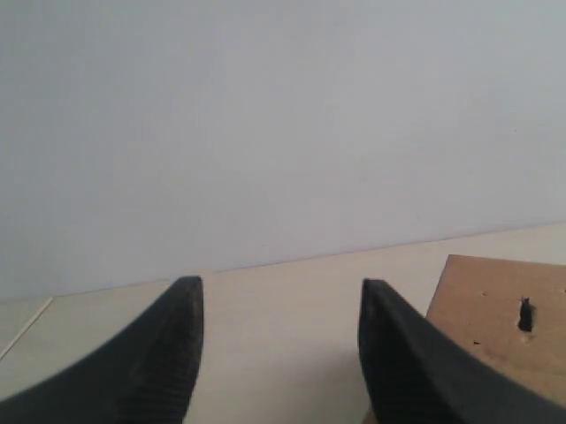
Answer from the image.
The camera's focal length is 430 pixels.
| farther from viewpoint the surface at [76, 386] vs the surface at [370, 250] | surface at [370, 250] |
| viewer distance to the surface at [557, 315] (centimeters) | 32.0 |
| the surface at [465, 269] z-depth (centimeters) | 40.0 |
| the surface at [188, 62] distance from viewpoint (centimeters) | 59.1 |
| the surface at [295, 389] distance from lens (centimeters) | 43.5 |
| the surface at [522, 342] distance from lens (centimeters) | 29.9 |
